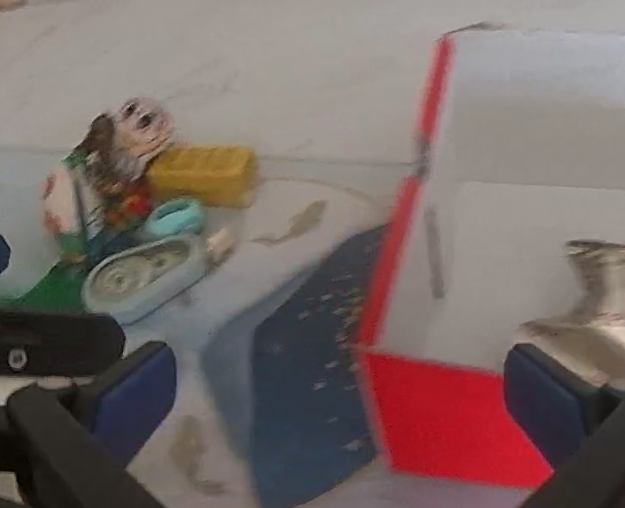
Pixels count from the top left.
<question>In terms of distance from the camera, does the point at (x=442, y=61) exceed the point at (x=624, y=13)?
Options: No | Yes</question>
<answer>No</answer>
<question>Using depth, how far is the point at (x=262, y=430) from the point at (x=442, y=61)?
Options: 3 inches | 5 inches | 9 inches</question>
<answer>9 inches</answer>
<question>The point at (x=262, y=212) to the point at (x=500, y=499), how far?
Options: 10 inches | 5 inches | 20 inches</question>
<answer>10 inches</answer>
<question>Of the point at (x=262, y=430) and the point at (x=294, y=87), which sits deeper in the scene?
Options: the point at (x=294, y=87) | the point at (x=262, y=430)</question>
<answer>the point at (x=294, y=87)</answer>
